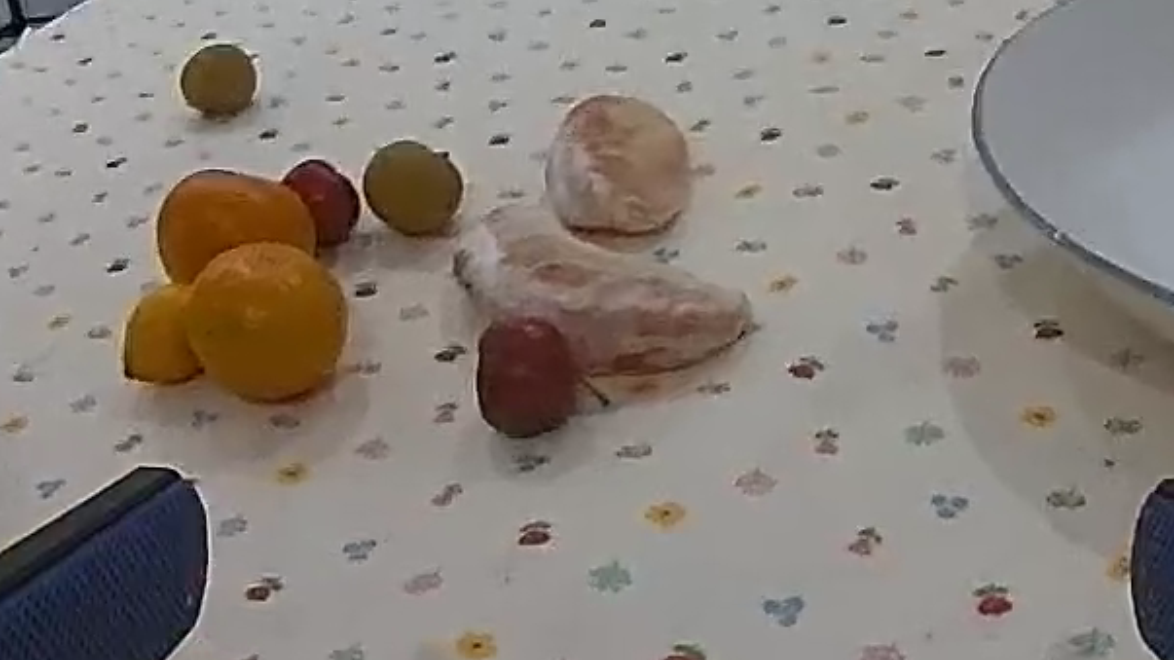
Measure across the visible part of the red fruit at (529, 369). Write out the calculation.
Physical span ≈ 2.7 cm
Endpoints: (529, 316), (529, 439)
Span in the image = 439 - 316 = 123 px
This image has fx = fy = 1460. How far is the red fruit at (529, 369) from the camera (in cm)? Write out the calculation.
Distance = focal length · physical span / span in the image = 1460 · 2.7 / 123 = 32.0 cm
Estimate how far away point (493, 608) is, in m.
0.266
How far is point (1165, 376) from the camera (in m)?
0.302
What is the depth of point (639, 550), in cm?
27.7
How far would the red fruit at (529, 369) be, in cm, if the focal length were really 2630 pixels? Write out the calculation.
Distance = focal length · physical span / span in the image = 2630 · 2.7 / 123 = 57.7 cm
